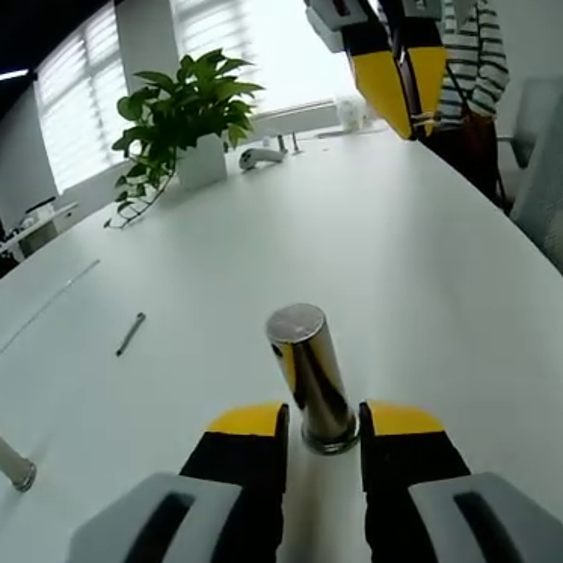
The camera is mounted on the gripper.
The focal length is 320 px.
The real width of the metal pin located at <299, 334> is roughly 1.8 centimeters.
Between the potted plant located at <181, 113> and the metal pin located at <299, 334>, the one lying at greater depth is the potted plant.
